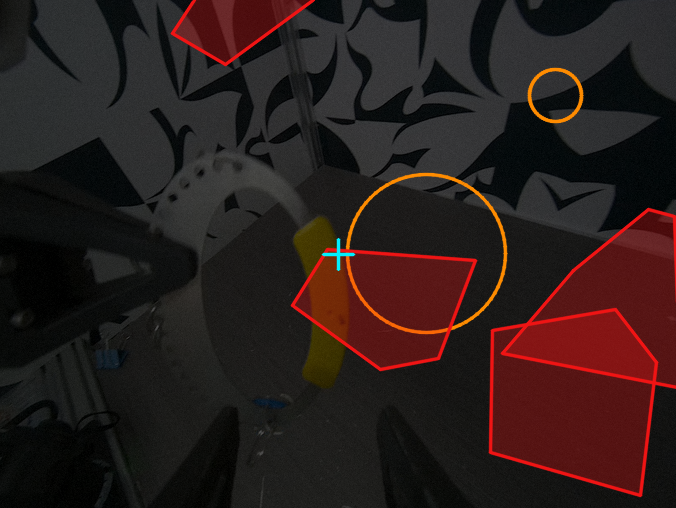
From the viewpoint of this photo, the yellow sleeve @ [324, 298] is 5 inches away.
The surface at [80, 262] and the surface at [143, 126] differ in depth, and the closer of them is the surface at [80, 262].
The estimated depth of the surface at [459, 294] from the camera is 19 inches.
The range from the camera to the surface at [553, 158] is 20 inches.
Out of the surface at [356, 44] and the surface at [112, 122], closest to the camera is the surface at [112, 122].
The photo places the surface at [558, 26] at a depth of 17 inches.
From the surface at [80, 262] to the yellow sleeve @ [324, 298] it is 5 inches.
